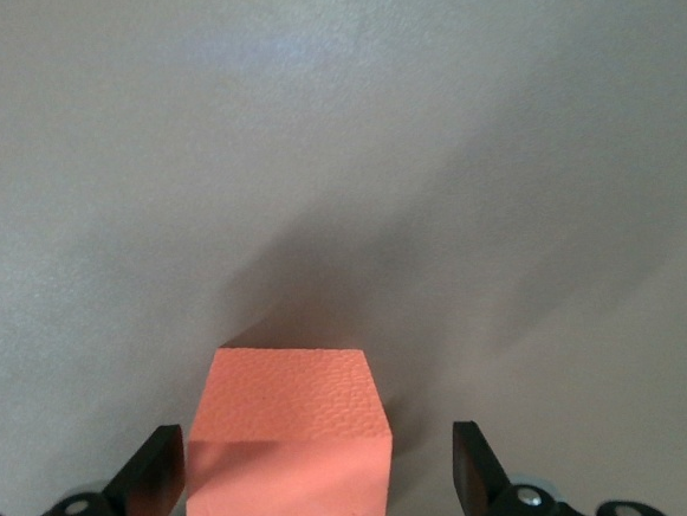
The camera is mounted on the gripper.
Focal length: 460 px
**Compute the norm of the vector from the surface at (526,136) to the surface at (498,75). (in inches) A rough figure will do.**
1in

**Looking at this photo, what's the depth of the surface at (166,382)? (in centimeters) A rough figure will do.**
18cm

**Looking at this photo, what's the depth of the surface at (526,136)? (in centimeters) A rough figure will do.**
17cm

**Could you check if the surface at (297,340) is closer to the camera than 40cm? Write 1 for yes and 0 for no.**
1

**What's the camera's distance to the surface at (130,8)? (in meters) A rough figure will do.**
0.15m

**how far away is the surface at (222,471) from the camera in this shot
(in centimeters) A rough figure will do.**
12cm

